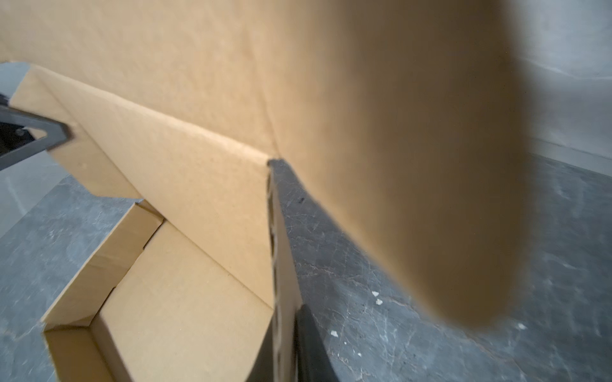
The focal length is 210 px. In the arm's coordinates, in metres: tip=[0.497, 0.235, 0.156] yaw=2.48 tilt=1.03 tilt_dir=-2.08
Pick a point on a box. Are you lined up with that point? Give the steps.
Box: at (190, 90)
Going straight down, the gripper lands at: (326, 322)
Offset right in the picture: about -0.007 m
Offset up in the picture: about 0.046 m
Picture right, in the arm's axes = (cos(yaw), sin(yaw)) = (cos(2.48), sin(2.48)) = (-0.789, 0.614)
Picture up, in the arm's axes = (-sin(yaw), cos(yaw)) = (-0.614, -0.789)
Move = offset right * picture right + offset up * picture up = -0.007 * (-0.789, 0.614) + 0.046 * (-0.614, -0.789) = (-0.023, -0.041) m
Target = tip + move = (0.497, 0.235) + (-0.023, -0.041) = (0.474, 0.194) m
Distance to move = sqrt((-0.023)^2 + (-0.041)^2) = 0.047 m
Lined up (within 0.02 m)? 0.047 >= 0.02, so no
